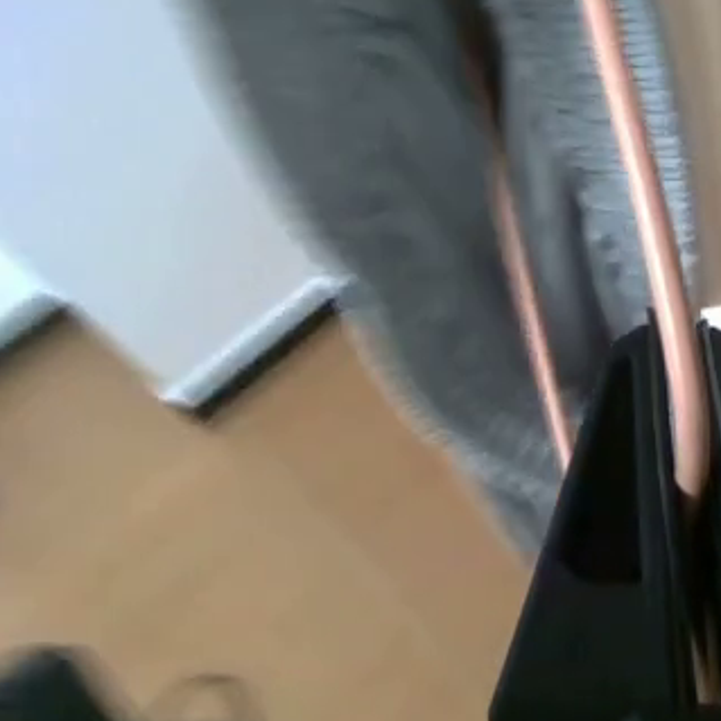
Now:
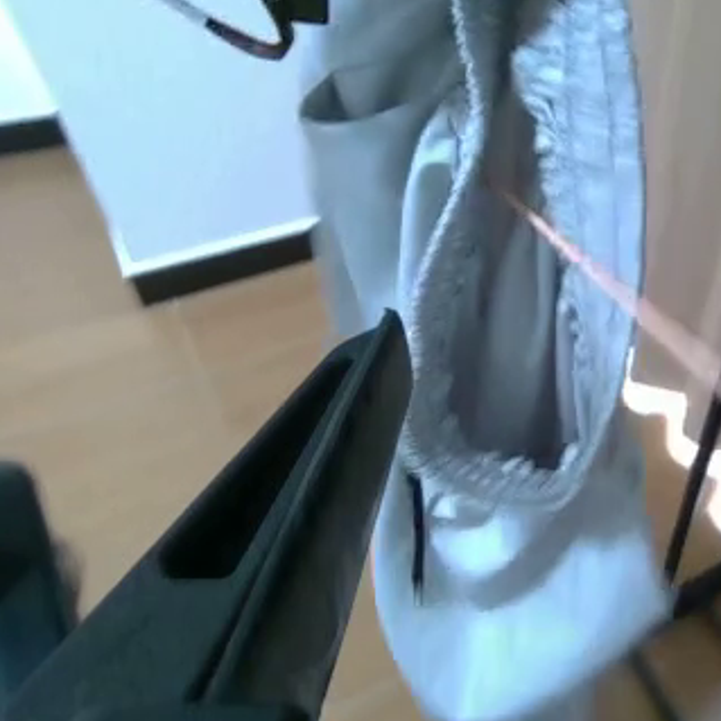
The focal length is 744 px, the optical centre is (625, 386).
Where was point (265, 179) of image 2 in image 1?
[264, 265]
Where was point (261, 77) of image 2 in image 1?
[213, 169]
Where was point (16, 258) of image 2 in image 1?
[87, 434]
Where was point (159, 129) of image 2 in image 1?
[146, 260]
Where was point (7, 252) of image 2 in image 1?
[78, 431]
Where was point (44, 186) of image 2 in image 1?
[84, 359]
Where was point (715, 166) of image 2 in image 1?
[674, 34]
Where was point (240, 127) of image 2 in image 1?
[218, 225]
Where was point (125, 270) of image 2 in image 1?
[180, 404]
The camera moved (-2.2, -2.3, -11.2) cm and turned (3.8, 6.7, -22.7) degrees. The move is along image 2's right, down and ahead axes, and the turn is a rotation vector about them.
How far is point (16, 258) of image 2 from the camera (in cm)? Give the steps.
Match in image 1: (87, 434)
Lens distortion: too large to triangulate
Depth ≈ 177.8 cm
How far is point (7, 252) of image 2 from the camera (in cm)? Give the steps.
Match in image 1: (78, 431)
Lens distortion: too large to triangulate
Depth ≈ 179.3 cm
